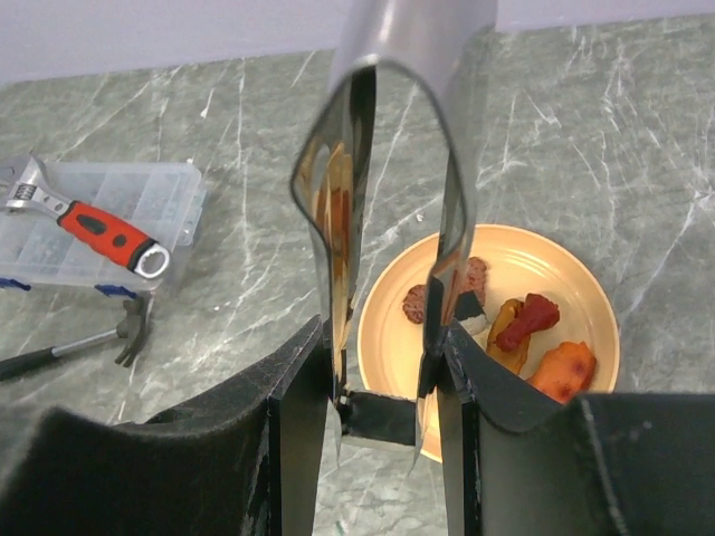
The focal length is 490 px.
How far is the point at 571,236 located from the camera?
418 mm

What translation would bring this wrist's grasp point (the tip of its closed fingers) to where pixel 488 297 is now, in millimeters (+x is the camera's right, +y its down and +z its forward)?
(102, 7, 252)

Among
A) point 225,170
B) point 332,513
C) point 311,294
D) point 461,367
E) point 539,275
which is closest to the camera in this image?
point 461,367

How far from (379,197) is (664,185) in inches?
10.55

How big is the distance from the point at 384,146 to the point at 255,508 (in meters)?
0.469

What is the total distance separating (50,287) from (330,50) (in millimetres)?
407

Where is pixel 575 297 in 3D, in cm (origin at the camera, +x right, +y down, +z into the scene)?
(17.8, 2.4, 37.8)

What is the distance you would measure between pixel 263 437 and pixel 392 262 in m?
0.340

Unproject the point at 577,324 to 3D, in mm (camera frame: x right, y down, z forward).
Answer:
(175, 45, 372)

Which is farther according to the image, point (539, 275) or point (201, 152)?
point (201, 152)

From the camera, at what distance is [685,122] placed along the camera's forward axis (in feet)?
1.457

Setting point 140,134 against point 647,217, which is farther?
point 140,134

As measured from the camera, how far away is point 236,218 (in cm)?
51.1

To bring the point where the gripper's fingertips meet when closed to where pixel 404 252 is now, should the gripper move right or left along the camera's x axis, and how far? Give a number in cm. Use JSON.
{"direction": "right", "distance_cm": 3.2}

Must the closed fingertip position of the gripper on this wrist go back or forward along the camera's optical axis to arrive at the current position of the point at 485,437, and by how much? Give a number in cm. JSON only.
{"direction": "back", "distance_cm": 9.1}

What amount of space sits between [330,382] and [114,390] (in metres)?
0.387

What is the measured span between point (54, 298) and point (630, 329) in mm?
542

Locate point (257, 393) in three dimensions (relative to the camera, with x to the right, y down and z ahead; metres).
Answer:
(-0.018, 0.022, 0.089)

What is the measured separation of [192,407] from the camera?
0.275 feet

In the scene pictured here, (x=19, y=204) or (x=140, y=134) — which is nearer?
(x=19, y=204)

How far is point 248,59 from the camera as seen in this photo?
62.4 centimetres

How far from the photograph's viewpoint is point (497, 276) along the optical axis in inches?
16.03

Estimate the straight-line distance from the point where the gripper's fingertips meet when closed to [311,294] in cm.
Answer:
30.6

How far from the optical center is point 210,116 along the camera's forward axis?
0.590 m

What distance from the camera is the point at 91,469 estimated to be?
0.042 meters

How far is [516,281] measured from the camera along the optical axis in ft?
1.316

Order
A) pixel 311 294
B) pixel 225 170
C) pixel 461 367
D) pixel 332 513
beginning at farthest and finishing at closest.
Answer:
pixel 225 170, pixel 311 294, pixel 332 513, pixel 461 367
